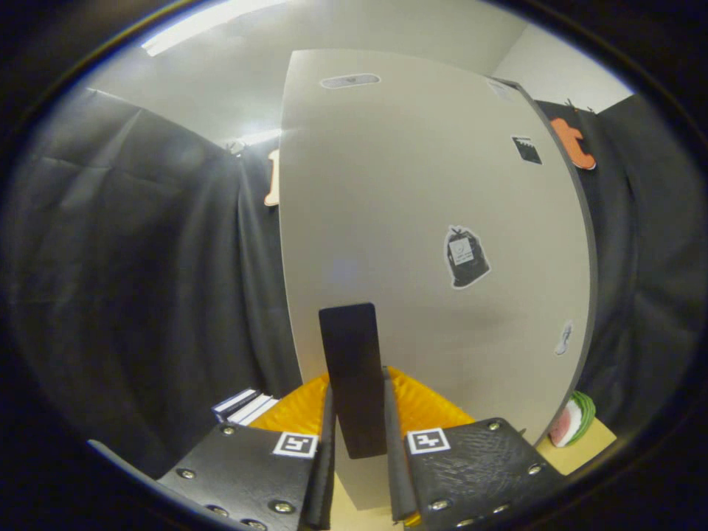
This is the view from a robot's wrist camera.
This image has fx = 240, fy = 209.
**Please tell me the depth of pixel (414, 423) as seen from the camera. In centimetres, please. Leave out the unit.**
7.9

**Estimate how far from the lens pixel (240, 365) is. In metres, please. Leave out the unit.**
0.736

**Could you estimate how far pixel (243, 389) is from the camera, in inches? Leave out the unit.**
27.7

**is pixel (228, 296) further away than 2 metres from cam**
nope

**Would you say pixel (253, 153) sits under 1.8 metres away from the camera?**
yep

